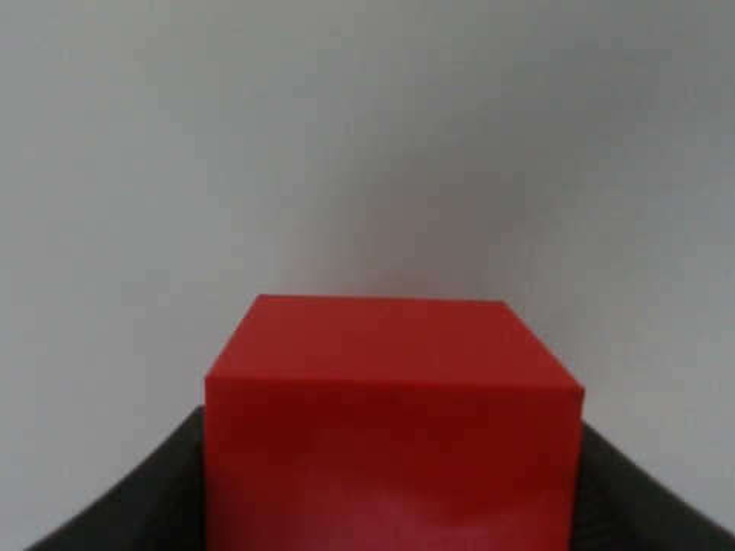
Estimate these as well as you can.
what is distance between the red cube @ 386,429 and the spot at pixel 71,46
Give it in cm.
11.1
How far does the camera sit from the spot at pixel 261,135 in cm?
15.0
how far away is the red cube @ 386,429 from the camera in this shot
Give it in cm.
9.1
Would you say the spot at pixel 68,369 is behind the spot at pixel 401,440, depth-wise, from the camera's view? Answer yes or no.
yes
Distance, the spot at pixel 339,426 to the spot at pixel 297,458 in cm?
0.7
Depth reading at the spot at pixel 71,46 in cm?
14.6
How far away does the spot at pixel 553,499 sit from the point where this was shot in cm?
9.6
